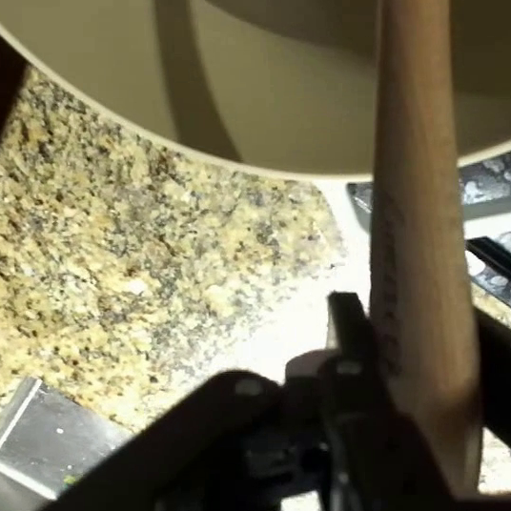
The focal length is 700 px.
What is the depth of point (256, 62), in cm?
25.3
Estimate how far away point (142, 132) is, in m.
0.222
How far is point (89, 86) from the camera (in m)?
0.222
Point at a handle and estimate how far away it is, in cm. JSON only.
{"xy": [419, 272], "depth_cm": 14.3}
